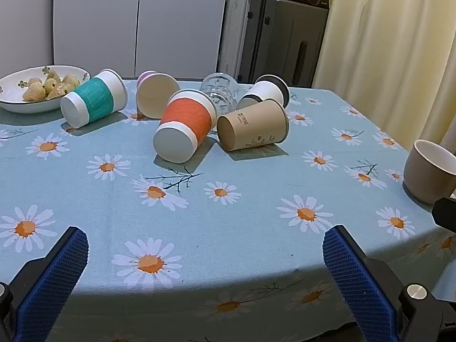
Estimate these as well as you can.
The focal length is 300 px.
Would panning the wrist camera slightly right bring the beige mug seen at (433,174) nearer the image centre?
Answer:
yes
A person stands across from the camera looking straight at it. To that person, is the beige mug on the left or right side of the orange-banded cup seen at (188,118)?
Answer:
left
